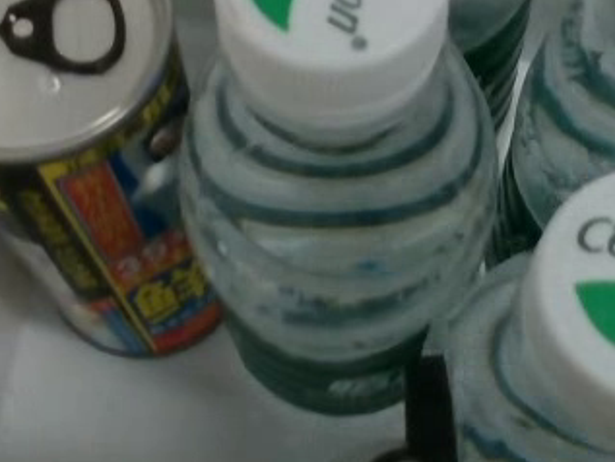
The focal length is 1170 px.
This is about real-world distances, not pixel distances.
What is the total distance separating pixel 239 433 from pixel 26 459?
58 millimetres

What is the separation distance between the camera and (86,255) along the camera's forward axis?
0.844 ft

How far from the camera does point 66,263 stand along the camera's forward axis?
258 millimetres

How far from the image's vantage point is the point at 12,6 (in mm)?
216

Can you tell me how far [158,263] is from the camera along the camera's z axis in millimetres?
275

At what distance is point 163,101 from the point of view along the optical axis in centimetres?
22.2

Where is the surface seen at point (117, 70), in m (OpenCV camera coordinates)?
(-0.034, -0.028, 0.214)

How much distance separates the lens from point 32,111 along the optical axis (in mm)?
212

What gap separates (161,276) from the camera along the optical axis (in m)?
0.283

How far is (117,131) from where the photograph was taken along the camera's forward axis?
0.216 metres

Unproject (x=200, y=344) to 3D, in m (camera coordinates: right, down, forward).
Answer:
(-0.031, 0.033, 0.339)

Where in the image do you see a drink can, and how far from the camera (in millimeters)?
[24,22], 216 millimeters
